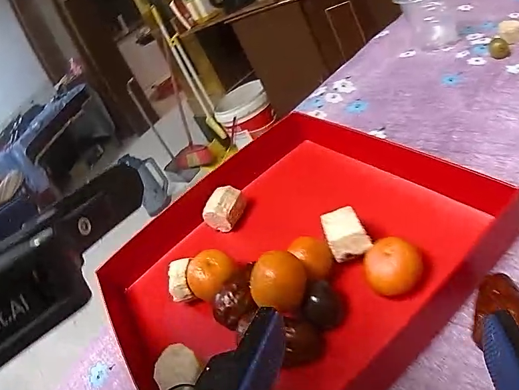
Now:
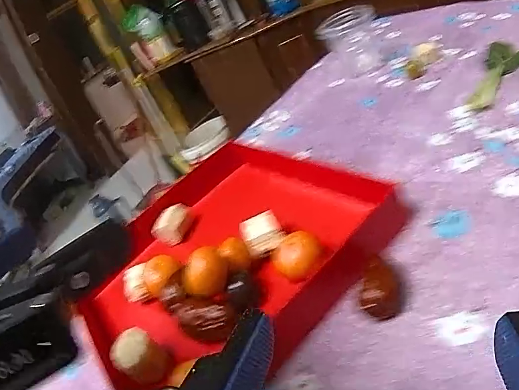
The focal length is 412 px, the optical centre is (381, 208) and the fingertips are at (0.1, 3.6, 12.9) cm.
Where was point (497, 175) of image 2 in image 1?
out of view
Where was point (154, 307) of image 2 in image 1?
[202, 311]
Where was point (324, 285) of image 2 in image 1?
[431, 309]
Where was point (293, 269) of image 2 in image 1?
[390, 285]
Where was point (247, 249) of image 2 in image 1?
[325, 253]
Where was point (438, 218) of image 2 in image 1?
out of view
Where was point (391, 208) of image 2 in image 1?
[511, 218]
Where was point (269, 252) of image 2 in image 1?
[350, 257]
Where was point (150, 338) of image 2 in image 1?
[200, 353]
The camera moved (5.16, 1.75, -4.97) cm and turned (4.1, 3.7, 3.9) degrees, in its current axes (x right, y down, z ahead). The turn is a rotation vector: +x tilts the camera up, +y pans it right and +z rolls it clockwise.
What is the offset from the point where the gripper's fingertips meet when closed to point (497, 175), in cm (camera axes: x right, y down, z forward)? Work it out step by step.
Same point in image 1: out of view, so can't triangulate
Depth ≈ 30.1 cm
Right of the camera ≈ 8.7 cm
Down from the camera ≈ -2.5 cm
Offset = (right, down, depth) - fingertips = (8.7, -2.5, 30.1) - (0.1, 3.6, 12.9) = (8.6, -6.1, 17.2) cm
Would the fingertips close on that exact spot? no
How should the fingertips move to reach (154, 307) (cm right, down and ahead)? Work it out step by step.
Same point in image 1: (202, 311)
Lens distortion: too large to triangulate
Depth ≈ 30.2 cm
Right of the camera ≈ -19.1 cm
Down from the camera ≈ 8.4 cm
Offset = (right, down, depth) - fingertips = (-19.1, 8.4, 30.2) - (0.1, 3.6, 12.9) = (-19.2, 4.8, 17.3) cm
Would the fingertips close on that exact spot? no
